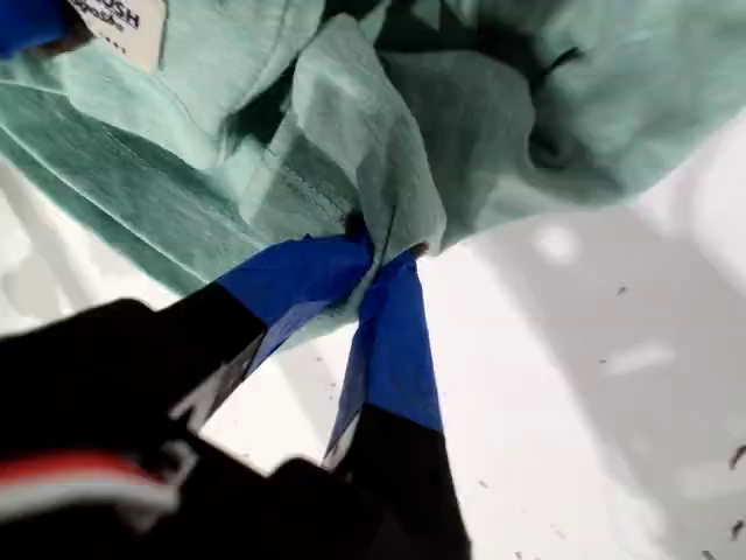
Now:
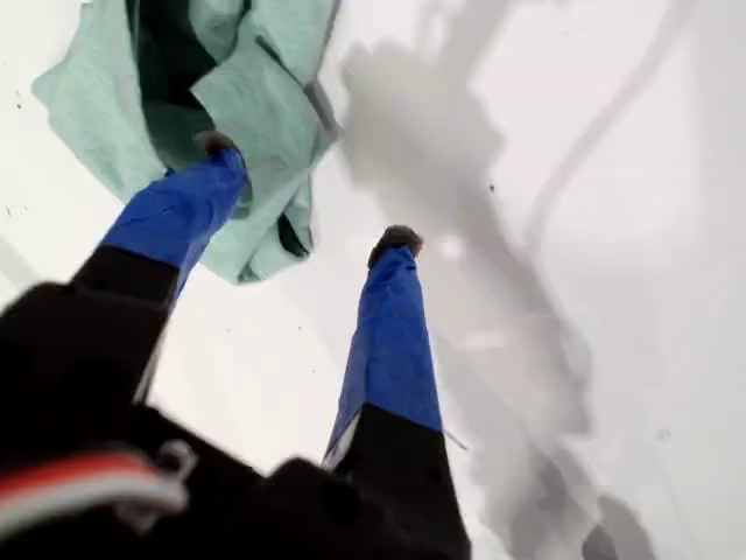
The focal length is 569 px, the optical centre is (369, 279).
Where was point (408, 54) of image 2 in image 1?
out of view
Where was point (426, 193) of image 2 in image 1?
out of view
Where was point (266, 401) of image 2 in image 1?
[495, 399]
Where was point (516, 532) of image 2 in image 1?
out of view
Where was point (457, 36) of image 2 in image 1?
out of view
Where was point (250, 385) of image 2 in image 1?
[478, 369]
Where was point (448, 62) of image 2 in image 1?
out of view
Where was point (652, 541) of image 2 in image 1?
out of view
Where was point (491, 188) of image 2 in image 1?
out of view
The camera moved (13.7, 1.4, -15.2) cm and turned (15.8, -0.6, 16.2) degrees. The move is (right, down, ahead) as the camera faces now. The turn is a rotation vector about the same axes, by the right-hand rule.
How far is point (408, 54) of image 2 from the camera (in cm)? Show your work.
Same point in image 1: out of view, so can't triangulate
Depth by eye ≈ 24.9 cm
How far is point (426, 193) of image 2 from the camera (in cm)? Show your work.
Same point in image 1: out of view, so can't triangulate
Depth by eye ≈ 27.0 cm
